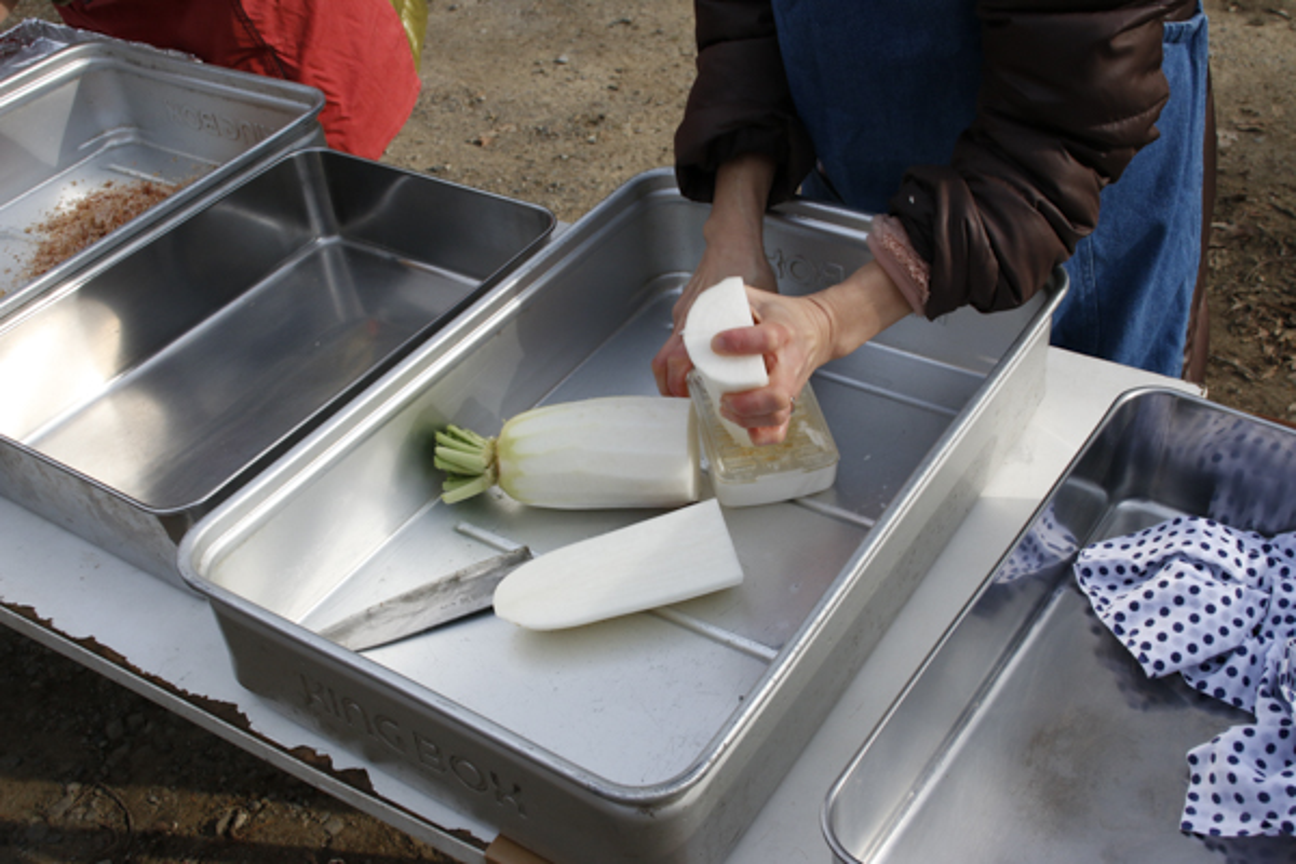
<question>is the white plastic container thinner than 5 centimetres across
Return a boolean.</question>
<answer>false</answer>
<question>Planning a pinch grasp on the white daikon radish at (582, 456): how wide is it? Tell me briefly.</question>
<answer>In reality, the white daikon radish at (582, 456) is 8.0 centimetres wide.</answer>
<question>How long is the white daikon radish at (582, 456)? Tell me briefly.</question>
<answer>Along its longest axis, the white daikon radish at (582, 456) measures 19.8 centimetres.</answer>
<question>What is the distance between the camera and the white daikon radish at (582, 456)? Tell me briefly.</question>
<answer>In camera coordinates, the white daikon radish at (582, 456) has a depth of 111.9 centimetres.</answer>
